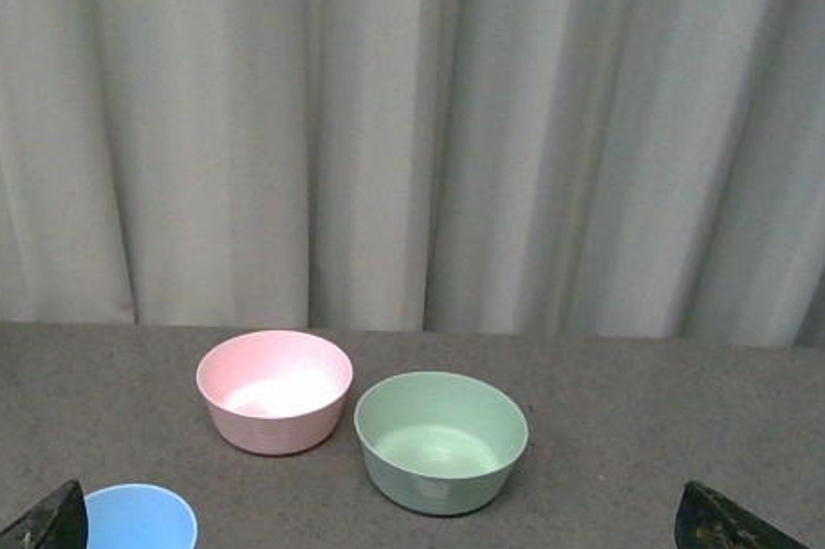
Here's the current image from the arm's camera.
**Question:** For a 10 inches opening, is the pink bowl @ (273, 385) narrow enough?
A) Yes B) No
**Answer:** A

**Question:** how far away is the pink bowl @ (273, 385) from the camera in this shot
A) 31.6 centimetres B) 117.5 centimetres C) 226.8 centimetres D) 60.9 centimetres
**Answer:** D

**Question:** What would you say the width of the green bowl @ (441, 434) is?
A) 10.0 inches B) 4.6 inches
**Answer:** B

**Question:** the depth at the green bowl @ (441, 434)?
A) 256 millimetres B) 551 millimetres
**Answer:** B

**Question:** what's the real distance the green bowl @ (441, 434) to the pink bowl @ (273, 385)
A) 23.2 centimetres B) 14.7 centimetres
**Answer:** B

